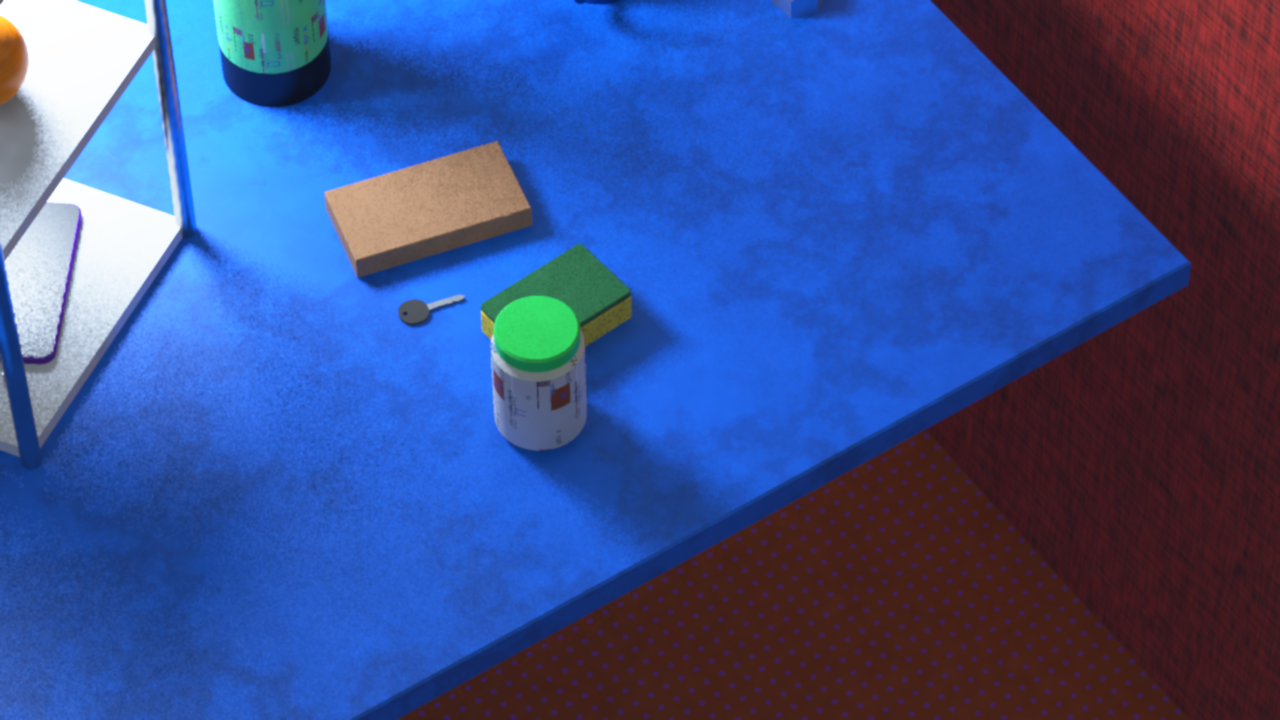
the box located at (427, 209) observed depth = 340 centimetres
viewer distance to the key located at (422, 309) = 336 centimetres
camera-to-spot at (340, 203) distance = 340 centimetres
depth at the jar located at (538, 373) = 320 centimetres
the spot at (554, 239) depth value = 341 centimetres
Distance (the box located at (427, 209), the spot at (449, 268)) = 5 centimetres
depth at the spot at (582, 347) = 322 centimetres
the spot at (449, 268) depth = 339 centimetres
